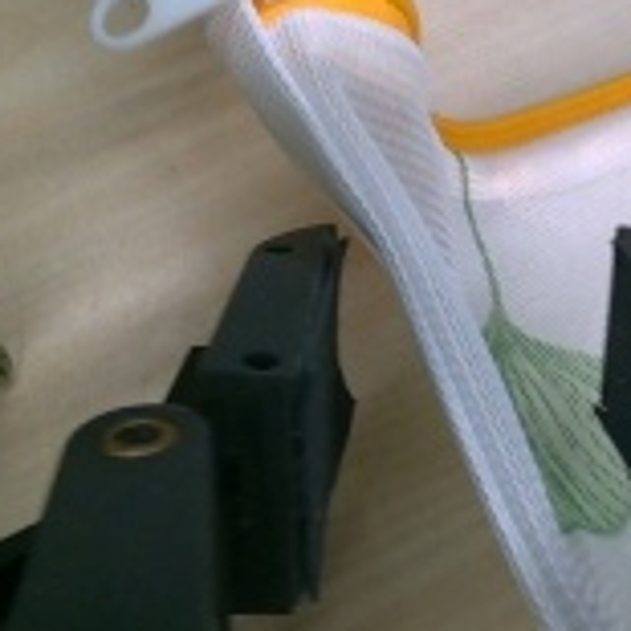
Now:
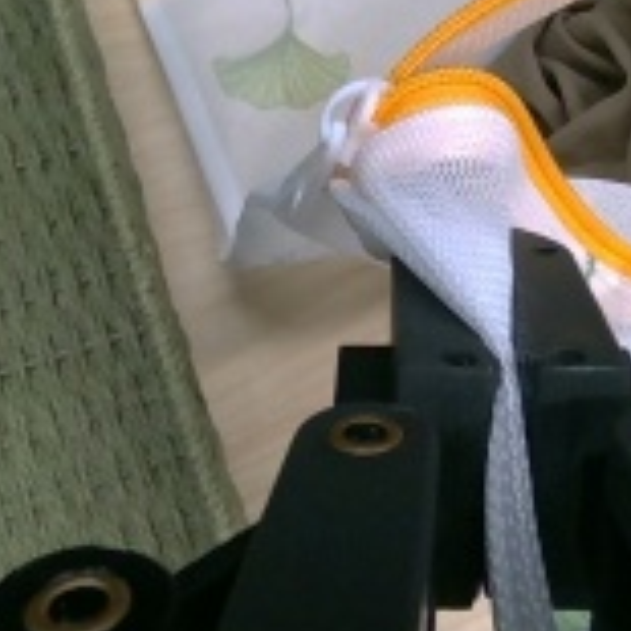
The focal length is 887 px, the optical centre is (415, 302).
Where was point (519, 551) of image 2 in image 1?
moved
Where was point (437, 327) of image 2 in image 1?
on the gripper
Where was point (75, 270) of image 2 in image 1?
out of view
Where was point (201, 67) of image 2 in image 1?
out of view
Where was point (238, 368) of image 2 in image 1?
out of view
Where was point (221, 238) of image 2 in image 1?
out of view
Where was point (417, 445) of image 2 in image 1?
on the gripper
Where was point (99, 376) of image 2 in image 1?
out of view
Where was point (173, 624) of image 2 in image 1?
on the gripper
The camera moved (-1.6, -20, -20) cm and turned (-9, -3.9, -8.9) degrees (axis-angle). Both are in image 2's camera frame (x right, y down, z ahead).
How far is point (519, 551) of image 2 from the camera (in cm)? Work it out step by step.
Same point in image 1: it moved, so can't triangulate
Estimated depth ≈ 8.4 cm
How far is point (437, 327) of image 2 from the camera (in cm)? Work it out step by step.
Same point in image 1: it moves with the camera, so can't triangulate
Estimated depth ≈ 9.8 cm
